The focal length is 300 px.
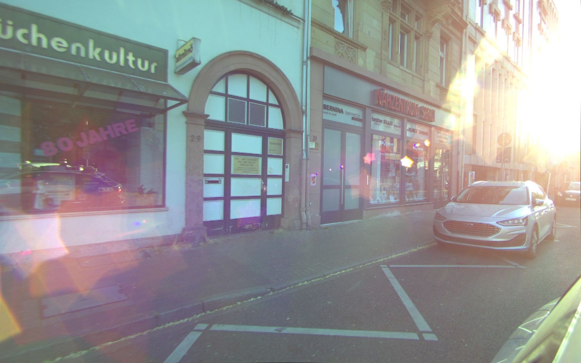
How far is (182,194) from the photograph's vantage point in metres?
5.87

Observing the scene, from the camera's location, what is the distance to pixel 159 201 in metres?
5.91

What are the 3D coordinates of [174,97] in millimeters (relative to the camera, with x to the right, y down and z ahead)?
(-1778, -1231, 4762)

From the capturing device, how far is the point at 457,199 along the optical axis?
722cm

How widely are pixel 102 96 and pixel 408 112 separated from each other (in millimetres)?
9947

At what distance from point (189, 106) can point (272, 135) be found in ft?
7.51

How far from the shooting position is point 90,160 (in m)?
9.62

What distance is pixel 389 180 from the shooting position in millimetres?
13148

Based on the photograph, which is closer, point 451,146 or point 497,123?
point 451,146

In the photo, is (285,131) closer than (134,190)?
No

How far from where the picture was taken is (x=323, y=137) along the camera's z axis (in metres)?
8.45

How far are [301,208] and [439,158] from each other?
34.8 ft

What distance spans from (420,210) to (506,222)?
6.72m

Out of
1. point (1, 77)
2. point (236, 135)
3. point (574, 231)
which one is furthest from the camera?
point (574, 231)

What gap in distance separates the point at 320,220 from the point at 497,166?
61.7 feet

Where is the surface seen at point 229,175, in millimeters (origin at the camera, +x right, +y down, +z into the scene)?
(-1281, -52, 6717)

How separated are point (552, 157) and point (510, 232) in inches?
1243

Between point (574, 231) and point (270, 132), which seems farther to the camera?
point (574, 231)

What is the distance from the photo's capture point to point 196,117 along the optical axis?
597 centimetres

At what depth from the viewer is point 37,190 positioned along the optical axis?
566 cm

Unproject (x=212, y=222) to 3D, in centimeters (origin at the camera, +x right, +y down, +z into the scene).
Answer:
(-160, 93, 651)

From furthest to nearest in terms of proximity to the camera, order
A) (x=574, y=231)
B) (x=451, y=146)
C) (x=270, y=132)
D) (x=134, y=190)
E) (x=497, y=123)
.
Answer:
(x=497, y=123)
(x=451, y=146)
(x=574, y=231)
(x=270, y=132)
(x=134, y=190)

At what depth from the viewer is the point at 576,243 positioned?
6.91 meters
